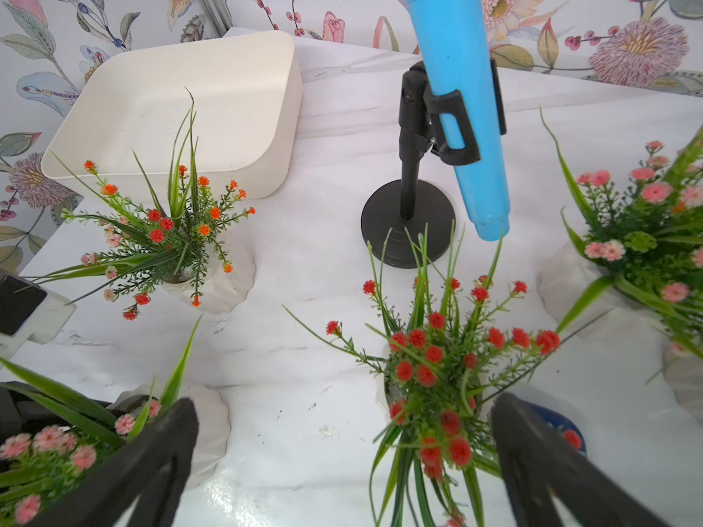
Q: The box at column 182, row 104: less than 80 centimetres from camera? (Y/N)
A: Y
Q: The red pot at column 430, row 364: less than 40 centimetres from camera? (Y/N)
A: Y
Q: Point column 11, row 332: less than 8.9 centimetres from camera? (Y/N)
A: N
Q: The mic at column 461, row 113: less than 30 centimetres from camera? (Y/N)
A: Y
Q: Point column 212, row 81: less than 100 centimetres from camera? (Y/N)
A: Y
Q: Point column 682, row 492: less than 40 centimetres from camera? (Y/N)
A: Y
Q: what depth is point column 171, row 431 at
No need to be exact.
A: approx. 9 centimetres
